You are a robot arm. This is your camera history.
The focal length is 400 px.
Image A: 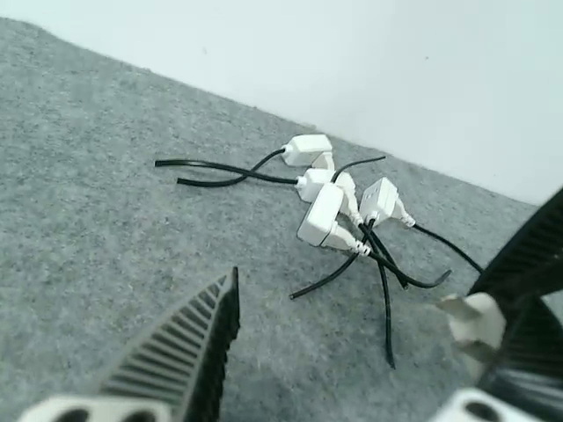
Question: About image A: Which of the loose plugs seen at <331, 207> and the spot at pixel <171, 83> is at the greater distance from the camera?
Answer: the spot at pixel <171, 83>

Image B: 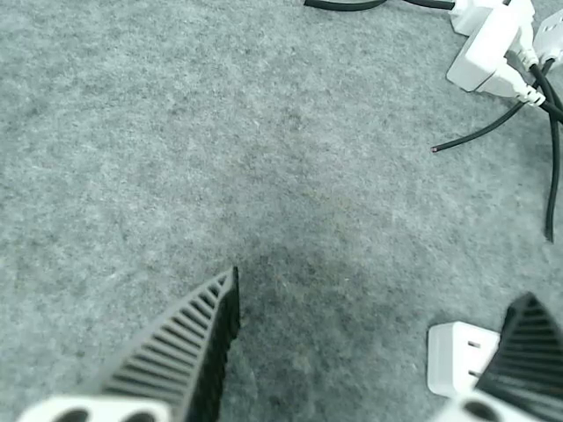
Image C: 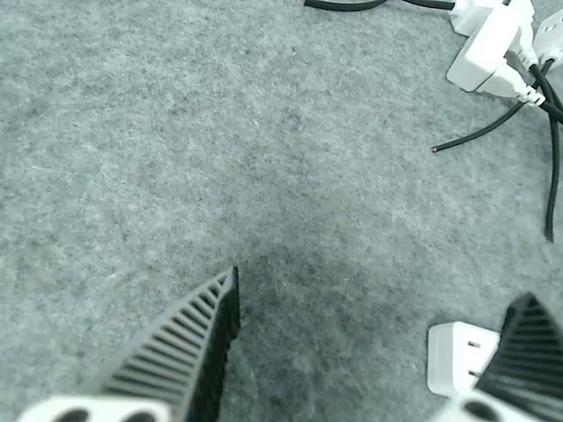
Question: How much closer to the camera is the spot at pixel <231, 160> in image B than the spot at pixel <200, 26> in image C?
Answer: 1.2 inches

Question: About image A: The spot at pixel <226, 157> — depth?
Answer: approximately 14.4 inches

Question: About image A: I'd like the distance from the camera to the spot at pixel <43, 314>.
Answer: approximately 7.8 inches

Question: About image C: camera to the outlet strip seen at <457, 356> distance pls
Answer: approximately 6.5 inches

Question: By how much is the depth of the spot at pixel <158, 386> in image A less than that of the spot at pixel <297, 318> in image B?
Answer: 3.6 inches

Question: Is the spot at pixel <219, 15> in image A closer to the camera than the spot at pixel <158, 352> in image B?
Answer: no

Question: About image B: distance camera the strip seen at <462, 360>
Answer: approximately 6.5 inches

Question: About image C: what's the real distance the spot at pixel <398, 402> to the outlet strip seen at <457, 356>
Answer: approximately 1.2 inches

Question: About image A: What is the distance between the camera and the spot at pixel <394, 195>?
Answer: approximately 15.2 inches

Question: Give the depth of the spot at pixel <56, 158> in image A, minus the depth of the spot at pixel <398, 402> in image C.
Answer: 4.1 inches

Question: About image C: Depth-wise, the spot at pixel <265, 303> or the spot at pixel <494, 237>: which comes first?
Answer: the spot at pixel <265, 303>

